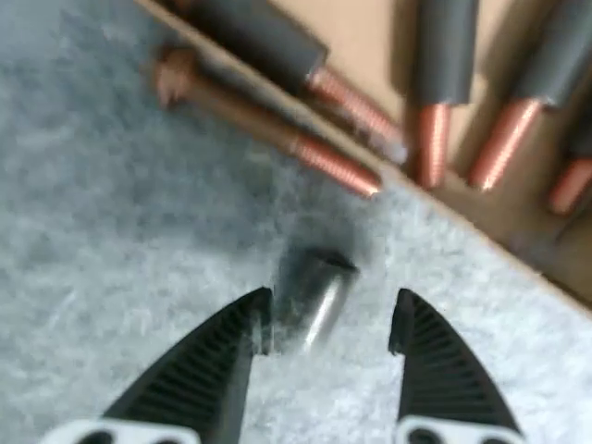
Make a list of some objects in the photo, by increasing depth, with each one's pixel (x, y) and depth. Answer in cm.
- copper bolt with black sleeve: [258, 32]; 10.8 cm
- gray metal cylinder: [260, 33]; 10.8 cm
- copper bolt with black sleeve: [446, 29]; 11.0 cm
- gray metal cylinder: [563, 55]; 11.1 cm
- copper bolt with black sleeve: [561, 57]; 11.2 cm
- copper bolt with black sleeve: [177, 76]; 11.5 cm
- copper bolt: [325, 82]; 11.6 cm
- copper bolt: [434, 120]; 11.9 cm
- copper bolt: [517, 118]; 11.9 cm
- copper bolt: [570, 187]; 12.5 cm
- cardboard box: [371, 42]; 12.5 cm
- copper bolt: [316, 154]; 12.5 cm
- gray metal cylinder: [310, 297]; 13.2 cm

